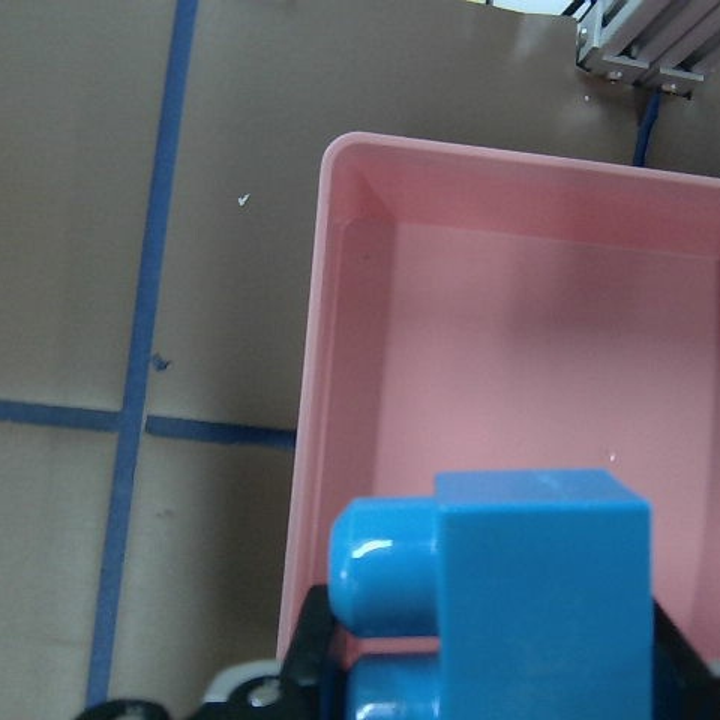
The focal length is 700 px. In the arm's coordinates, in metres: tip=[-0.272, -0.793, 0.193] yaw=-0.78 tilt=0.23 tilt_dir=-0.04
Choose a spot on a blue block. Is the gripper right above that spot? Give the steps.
Blue block: pixel (522, 566)
Going straight down, the gripper lands at: (488, 612)
Offset right in the image ~ -0.001 m
Offset up in the image ~ 0.018 m
Image right, in the arm's axes = (cos(yaw), sin(yaw)) = (cos(-0.78), sin(-0.78)) = (0.711, -0.703)
Image up, in the arm's axes = (-sin(yaw), cos(yaw)) = (0.703, 0.711)
Move = offset right * image right + offset up * image up = -0.001 * (0.711, -0.703) + 0.018 * (0.703, 0.711) = (0.012, 0.014) m
New position = tip + move = (-0.272, -0.793) + (0.012, 0.014) = (-0.260, -0.779) m
Length of the move = sqrt(0.012**2 + 0.014**2) = 0.018 m
Lined up (within 0.02 m)? 0.018 < 0.02, so yes
